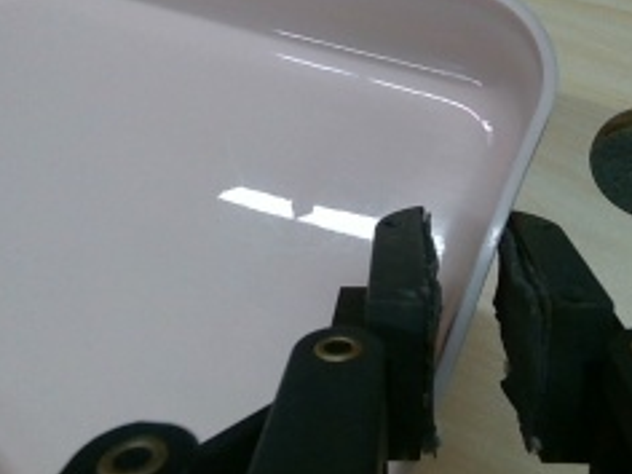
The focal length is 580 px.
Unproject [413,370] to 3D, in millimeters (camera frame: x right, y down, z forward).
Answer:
(14, 19, 82)

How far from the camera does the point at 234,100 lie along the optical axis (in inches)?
8.24

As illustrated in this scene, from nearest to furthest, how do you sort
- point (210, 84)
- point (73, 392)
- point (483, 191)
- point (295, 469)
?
point (295, 469), point (483, 191), point (73, 392), point (210, 84)

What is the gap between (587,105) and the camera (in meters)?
0.220

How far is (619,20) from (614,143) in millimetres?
58

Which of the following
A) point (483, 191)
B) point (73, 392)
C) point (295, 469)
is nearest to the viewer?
point (295, 469)

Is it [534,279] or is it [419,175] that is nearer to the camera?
[534,279]

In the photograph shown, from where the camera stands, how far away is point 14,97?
236mm

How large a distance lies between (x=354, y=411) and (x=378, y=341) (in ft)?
0.045

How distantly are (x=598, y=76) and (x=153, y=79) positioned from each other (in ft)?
0.570

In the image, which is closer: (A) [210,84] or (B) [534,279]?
(B) [534,279]

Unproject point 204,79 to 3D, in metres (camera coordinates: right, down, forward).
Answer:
(-0.038, -0.056, 0.215)

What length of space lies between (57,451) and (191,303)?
0.184 ft

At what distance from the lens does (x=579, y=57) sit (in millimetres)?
228

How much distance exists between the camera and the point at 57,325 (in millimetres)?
201

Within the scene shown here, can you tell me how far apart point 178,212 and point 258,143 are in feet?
0.115

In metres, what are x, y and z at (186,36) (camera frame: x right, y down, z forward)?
(-0.047, -0.074, 0.222)

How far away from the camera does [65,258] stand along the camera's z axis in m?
0.208

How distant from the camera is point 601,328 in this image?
0.072 meters

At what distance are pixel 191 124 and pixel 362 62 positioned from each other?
64 mm

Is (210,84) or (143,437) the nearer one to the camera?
(143,437)

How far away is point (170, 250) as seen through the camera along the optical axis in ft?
0.653

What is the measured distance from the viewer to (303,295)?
7.10 inches
